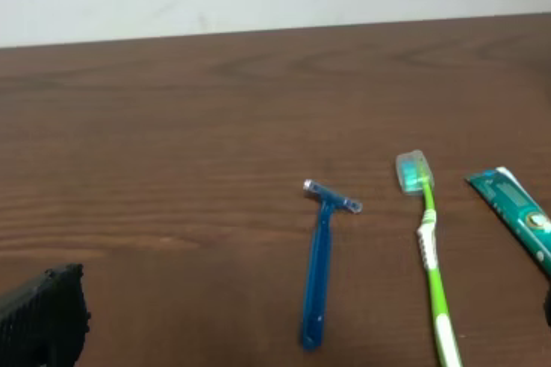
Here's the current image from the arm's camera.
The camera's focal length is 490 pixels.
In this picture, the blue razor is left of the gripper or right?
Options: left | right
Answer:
right
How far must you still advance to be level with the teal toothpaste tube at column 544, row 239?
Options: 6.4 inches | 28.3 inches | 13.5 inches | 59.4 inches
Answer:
6.4 inches
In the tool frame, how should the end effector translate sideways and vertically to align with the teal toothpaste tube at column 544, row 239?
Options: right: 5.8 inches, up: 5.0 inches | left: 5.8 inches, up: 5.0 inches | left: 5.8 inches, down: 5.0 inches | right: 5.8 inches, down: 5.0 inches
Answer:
right: 5.8 inches, down: 5.0 inches
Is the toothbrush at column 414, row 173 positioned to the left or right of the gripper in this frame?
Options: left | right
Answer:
right
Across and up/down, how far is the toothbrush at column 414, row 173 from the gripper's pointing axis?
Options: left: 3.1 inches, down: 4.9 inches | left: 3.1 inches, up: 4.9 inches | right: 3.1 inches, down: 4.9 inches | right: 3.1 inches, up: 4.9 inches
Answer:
right: 3.1 inches, down: 4.9 inches
